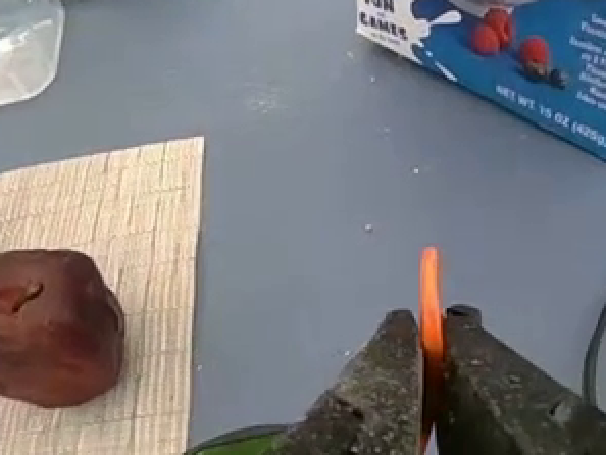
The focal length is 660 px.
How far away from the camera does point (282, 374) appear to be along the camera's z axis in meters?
0.300

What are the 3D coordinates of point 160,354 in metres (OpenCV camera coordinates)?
(-0.068, 0.061, 0.321)

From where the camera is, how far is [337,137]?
0.390 meters

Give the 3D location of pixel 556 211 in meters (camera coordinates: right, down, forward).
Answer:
(0.128, -0.008, 0.322)

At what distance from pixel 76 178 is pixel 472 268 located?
0.250 metres

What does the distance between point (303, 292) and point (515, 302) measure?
102 millimetres

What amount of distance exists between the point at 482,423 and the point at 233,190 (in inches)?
12.51

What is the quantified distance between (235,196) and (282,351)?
0.107 m

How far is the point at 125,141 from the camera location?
1.409 ft

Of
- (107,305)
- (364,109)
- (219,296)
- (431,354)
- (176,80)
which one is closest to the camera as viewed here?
(431,354)

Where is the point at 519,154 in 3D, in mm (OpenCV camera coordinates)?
(119, -40, 351)

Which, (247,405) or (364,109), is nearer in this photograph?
(247,405)

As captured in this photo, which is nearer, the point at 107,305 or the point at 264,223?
the point at 107,305

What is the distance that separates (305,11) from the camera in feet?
1.574

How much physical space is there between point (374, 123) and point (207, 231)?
0.117m

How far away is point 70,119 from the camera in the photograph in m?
0.458

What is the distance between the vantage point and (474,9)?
13.24 inches

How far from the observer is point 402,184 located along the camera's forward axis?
356 mm

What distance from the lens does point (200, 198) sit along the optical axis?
0.382 metres

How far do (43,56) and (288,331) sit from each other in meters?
0.300

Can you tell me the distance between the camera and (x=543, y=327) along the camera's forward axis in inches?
11.22

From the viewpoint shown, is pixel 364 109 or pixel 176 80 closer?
pixel 364 109

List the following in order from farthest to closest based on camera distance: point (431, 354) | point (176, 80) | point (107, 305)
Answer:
point (176, 80) → point (107, 305) → point (431, 354)
